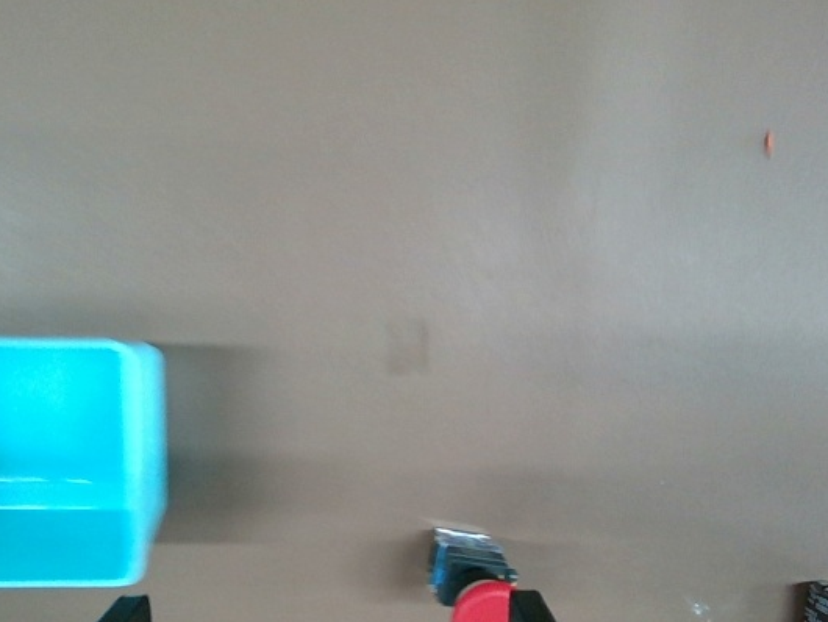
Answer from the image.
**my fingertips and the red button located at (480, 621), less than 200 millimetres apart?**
Yes.

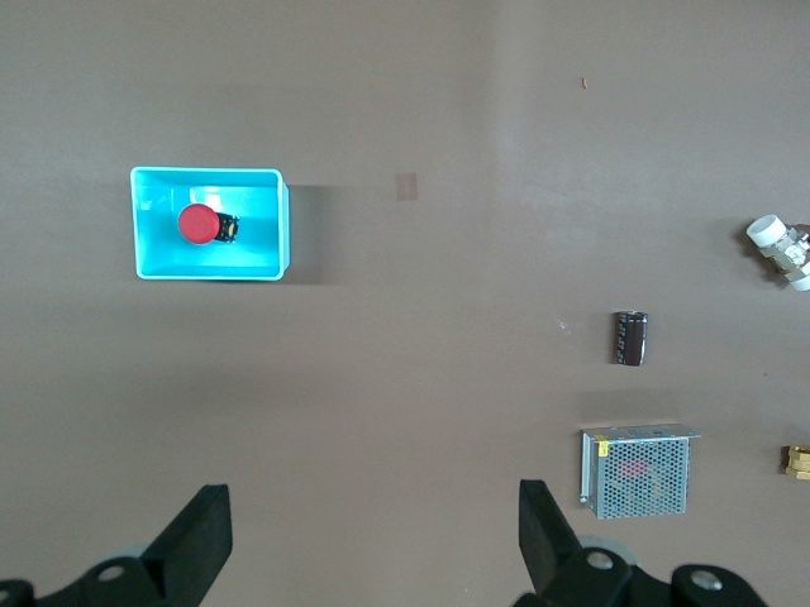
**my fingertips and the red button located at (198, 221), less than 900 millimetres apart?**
Yes.

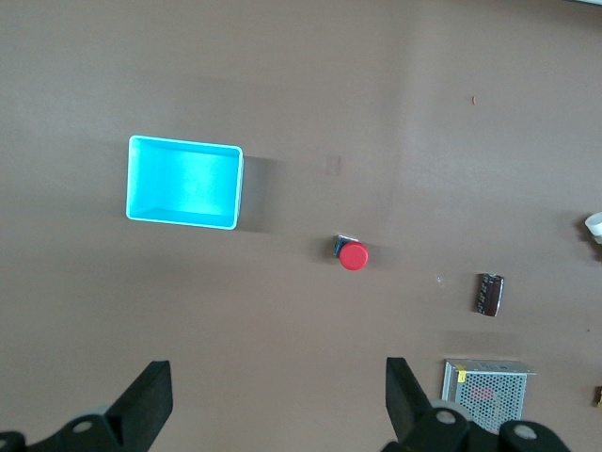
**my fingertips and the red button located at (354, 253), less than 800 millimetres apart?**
Yes.

